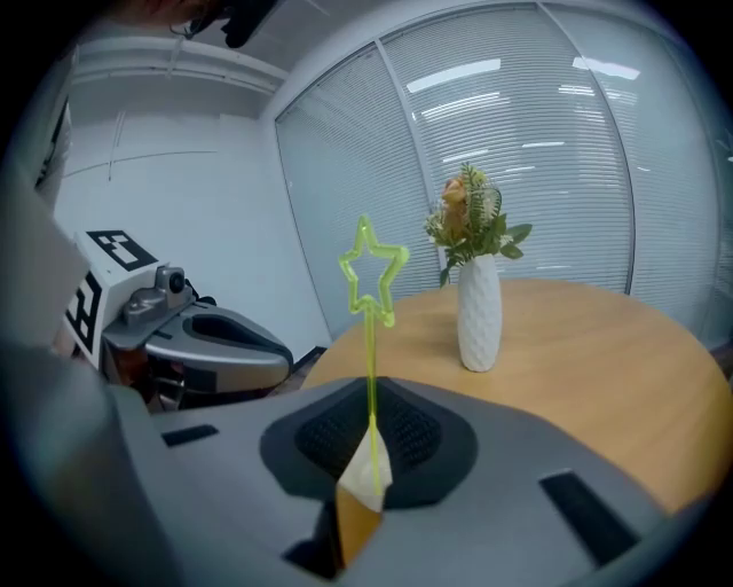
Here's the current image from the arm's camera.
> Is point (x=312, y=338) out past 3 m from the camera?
No.
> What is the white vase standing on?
The white vase is standing on the round wooden table.
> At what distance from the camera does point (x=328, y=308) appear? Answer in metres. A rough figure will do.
1.5 m.
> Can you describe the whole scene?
A grey gripper holds a thin yellow-green stick in an indoor room with white walls and glass panels covered by blinds. Ahead is a round wooden table, and a second gripper-like device with black-and-white square markers is on the left. Flowers and green leaves stand in a white textured vase.
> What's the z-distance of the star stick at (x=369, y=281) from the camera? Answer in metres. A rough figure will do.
1.2 m.
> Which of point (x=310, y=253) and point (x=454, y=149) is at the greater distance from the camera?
Point (x=310, y=253).
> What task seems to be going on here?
Possibly putting the held stick into the vase.
